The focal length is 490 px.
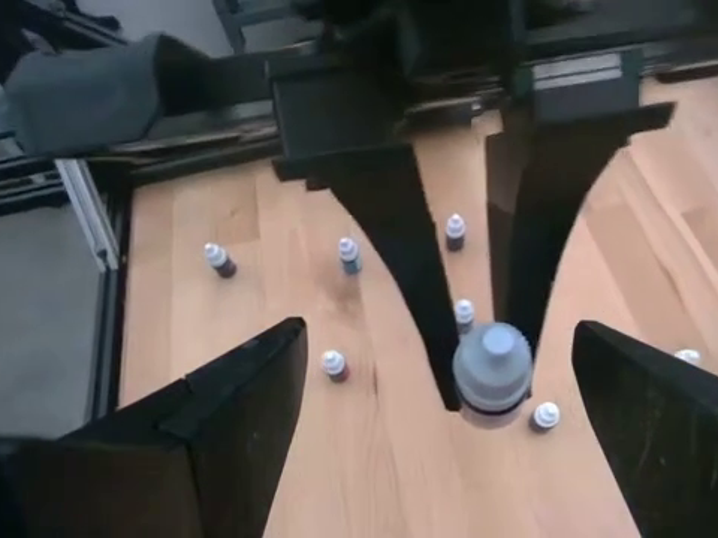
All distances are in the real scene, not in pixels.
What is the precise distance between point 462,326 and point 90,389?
0.351m

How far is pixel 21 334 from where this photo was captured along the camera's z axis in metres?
1.457

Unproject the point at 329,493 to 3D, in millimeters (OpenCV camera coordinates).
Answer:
(-23, 181, 392)

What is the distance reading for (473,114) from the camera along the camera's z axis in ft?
1.831

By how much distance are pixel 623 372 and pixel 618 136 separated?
49mm

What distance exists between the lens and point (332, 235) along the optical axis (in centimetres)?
51.2

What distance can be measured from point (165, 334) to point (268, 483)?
0.435m

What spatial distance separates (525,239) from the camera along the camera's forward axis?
112 millimetres

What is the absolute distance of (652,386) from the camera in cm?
7.3

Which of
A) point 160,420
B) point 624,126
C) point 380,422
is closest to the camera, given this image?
point 160,420

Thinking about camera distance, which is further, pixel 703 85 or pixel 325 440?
pixel 703 85

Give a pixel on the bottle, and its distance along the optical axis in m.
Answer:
(491, 368), 0.101 m

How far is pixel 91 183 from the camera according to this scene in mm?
526

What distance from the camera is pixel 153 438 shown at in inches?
2.40

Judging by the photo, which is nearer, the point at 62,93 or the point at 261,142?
the point at 62,93

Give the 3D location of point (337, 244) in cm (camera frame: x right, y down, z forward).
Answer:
(-2.1, -2.6, 50.6)

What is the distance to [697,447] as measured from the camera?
0.064 m

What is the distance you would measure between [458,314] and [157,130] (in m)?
0.340
